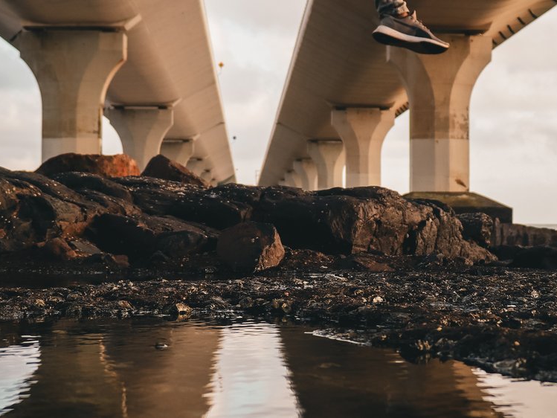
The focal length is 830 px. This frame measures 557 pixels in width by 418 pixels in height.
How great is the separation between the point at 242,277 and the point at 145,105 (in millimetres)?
39836

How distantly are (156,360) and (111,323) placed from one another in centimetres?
178

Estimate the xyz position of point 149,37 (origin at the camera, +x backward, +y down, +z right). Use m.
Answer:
(-33.59, -6.97, -5.26)

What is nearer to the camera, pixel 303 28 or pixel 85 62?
pixel 85 62

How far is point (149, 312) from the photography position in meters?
6.95

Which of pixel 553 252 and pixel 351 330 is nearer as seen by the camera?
pixel 351 330

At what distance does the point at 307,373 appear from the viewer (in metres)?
4.10

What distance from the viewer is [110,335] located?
5533 millimetres

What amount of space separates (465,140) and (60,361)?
25.3 metres

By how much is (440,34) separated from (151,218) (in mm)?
16956

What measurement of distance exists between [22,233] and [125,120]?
122ft

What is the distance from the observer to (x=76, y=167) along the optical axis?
2131cm

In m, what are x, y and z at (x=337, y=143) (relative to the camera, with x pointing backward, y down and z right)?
(-64.78, -5.15, 4.66)

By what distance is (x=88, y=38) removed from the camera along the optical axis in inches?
1168

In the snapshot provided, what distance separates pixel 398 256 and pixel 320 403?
1111 cm

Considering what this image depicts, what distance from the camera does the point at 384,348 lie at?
4941 mm

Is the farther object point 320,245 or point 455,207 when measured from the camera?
point 455,207

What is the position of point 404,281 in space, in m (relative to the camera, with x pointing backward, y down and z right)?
(-9.84, 0.86, 1.50)

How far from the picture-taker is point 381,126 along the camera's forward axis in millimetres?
49881

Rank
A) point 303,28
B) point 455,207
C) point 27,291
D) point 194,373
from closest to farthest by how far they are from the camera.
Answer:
point 194,373, point 27,291, point 455,207, point 303,28

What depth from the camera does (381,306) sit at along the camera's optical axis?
6.83 meters

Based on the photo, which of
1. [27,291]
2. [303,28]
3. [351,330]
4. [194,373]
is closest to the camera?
[194,373]

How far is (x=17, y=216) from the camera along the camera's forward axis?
1395 centimetres
